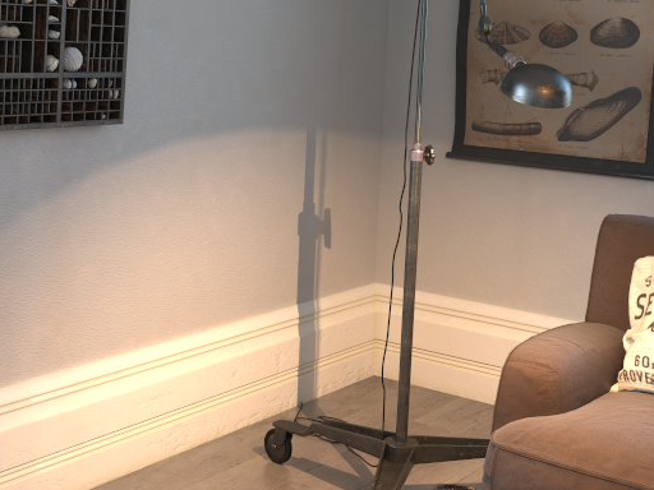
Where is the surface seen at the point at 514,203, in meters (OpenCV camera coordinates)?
(0.66, -0.15, 4.03)

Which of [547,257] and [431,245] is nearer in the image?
[547,257]

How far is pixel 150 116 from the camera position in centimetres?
327

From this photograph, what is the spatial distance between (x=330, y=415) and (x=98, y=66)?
5.11 feet

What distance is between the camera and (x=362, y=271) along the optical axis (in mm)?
4333

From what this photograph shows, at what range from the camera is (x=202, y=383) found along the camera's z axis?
3576mm

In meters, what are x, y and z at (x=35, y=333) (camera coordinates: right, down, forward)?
(-0.78, 0.24, 3.03)

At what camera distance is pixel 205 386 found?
359cm

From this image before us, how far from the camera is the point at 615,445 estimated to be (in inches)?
101

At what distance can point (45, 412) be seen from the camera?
3.07 metres

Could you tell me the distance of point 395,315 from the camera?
434cm

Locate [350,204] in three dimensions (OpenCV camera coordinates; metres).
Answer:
(0.09, -0.15, 4.20)

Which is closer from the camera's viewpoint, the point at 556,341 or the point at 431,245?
the point at 556,341

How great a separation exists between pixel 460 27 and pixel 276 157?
0.84 m

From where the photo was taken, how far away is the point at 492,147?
402cm

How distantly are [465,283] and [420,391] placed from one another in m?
0.44

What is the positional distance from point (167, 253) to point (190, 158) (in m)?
0.30

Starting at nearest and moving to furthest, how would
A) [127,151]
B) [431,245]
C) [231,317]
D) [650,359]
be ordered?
1. [650,359]
2. [127,151]
3. [231,317]
4. [431,245]

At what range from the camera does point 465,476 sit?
11.4 feet

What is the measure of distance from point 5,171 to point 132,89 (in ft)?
1.61

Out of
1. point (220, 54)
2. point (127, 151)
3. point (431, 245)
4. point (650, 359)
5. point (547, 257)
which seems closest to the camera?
point (650, 359)

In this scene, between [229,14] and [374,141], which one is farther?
[374,141]

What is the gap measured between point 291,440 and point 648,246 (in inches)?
51.0
